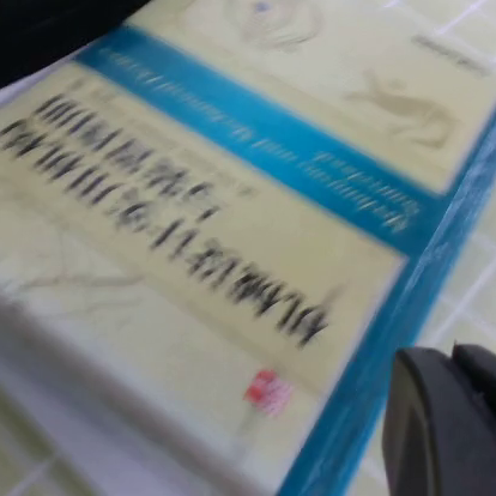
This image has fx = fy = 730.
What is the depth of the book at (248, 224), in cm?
29.5
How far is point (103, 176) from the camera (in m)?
0.293
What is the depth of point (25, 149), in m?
0.296
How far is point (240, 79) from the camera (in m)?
0.343
